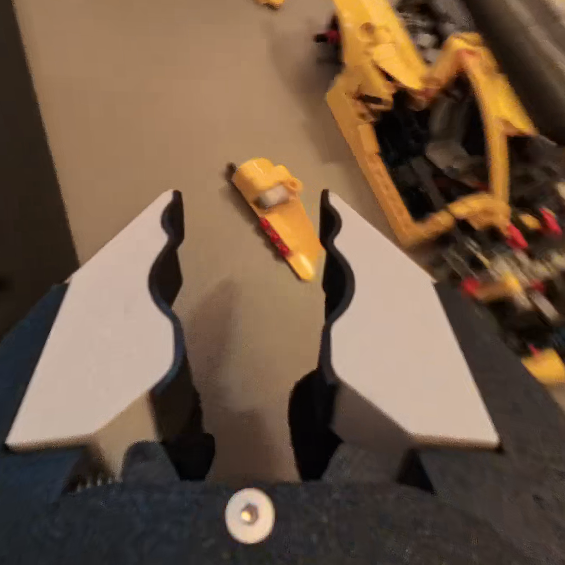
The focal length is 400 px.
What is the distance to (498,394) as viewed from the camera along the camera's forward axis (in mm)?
73

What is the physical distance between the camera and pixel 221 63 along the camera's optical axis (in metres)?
0.21

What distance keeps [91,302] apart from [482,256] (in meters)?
0.18

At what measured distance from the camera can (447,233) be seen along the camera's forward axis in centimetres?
21.2

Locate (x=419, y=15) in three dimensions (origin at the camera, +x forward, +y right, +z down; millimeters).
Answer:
(256, 91, -180)

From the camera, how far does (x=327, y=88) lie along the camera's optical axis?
236mm

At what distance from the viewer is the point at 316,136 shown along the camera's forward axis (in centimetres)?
22.3

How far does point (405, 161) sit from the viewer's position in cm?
22.9

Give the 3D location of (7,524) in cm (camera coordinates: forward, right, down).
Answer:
(5.4, -3.6, 3.1)

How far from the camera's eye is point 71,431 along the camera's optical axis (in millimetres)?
64

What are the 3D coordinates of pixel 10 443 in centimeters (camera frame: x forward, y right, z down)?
(6.2, -4.2, 2.4)

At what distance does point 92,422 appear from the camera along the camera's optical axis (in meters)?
0.07

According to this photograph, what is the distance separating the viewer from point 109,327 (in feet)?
0.26
